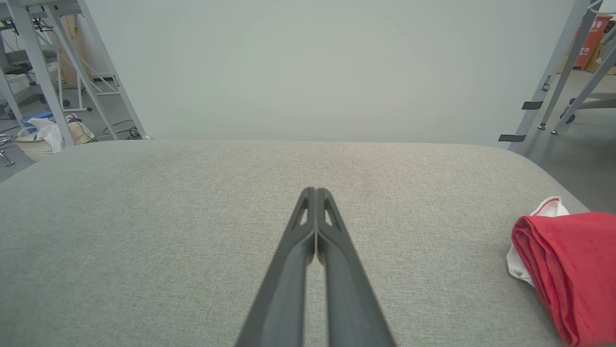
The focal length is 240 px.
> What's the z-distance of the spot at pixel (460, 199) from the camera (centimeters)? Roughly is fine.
33 cm.
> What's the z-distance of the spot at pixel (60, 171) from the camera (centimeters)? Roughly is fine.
45 cm.
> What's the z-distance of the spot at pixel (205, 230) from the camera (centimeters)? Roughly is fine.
30 cm.
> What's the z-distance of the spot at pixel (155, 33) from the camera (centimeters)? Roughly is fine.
62 cm.
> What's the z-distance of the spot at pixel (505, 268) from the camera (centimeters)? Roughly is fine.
24 cm.
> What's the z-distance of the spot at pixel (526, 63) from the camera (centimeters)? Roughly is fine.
52 cm.
